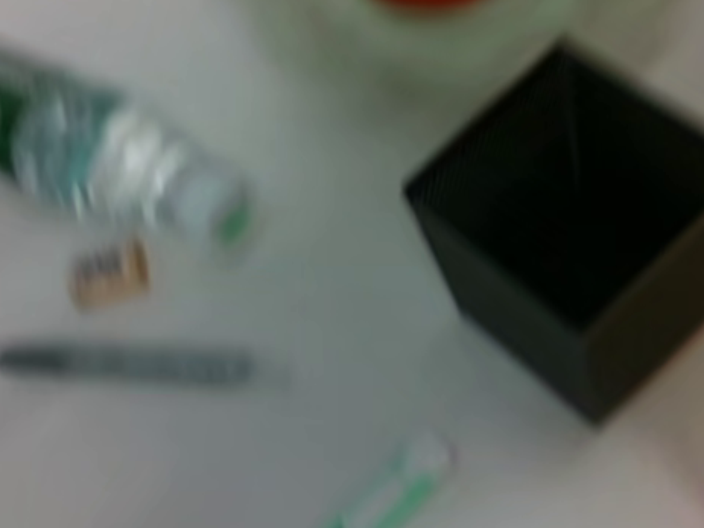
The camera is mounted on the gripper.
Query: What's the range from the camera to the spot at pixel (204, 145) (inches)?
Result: 17.0 inches.
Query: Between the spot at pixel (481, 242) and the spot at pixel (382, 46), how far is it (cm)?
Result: 11.5 centimeters.
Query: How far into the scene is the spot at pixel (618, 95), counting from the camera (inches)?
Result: 10.8 inches.
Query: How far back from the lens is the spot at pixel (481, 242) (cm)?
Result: 32.6 centimeters.
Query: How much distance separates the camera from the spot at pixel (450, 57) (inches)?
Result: 16.2 inches.
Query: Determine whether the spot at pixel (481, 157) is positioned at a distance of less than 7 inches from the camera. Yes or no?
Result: No.
